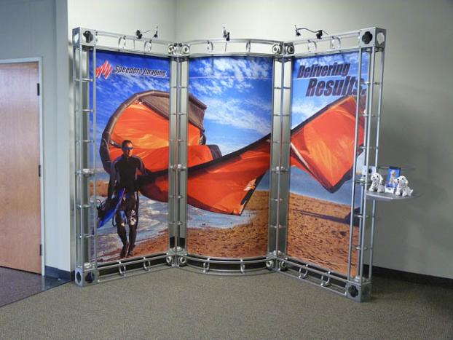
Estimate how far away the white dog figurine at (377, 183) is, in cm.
409.8
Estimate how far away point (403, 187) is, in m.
4.023
